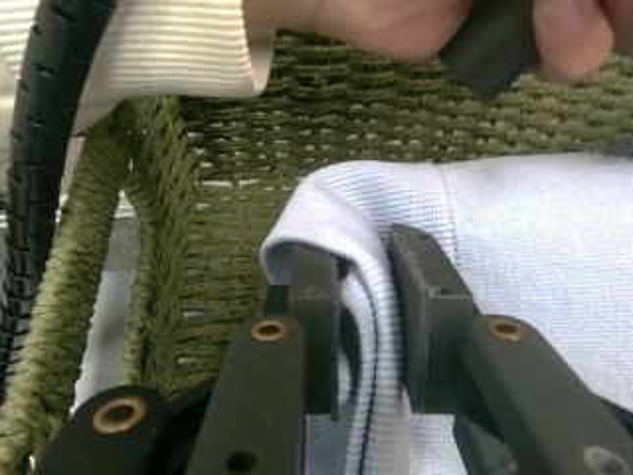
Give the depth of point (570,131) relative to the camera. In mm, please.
263
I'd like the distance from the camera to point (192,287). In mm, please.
230
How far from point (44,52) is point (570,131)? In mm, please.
276
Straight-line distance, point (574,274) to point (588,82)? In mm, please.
167
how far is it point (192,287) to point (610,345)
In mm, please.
185
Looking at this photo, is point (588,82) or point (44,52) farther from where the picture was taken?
point (588,82)
